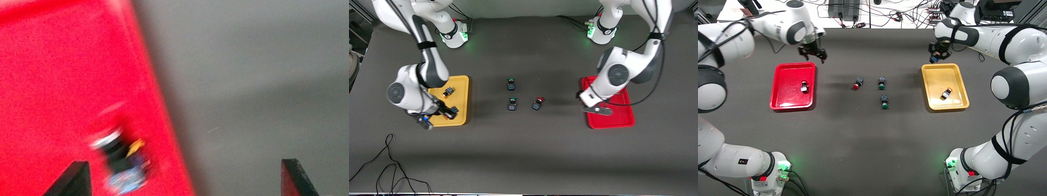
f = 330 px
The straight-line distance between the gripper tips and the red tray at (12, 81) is 10.4 inches.
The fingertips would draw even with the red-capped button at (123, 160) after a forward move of 6.8 inches.
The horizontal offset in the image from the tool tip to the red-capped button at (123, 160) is 3.1 inches left.
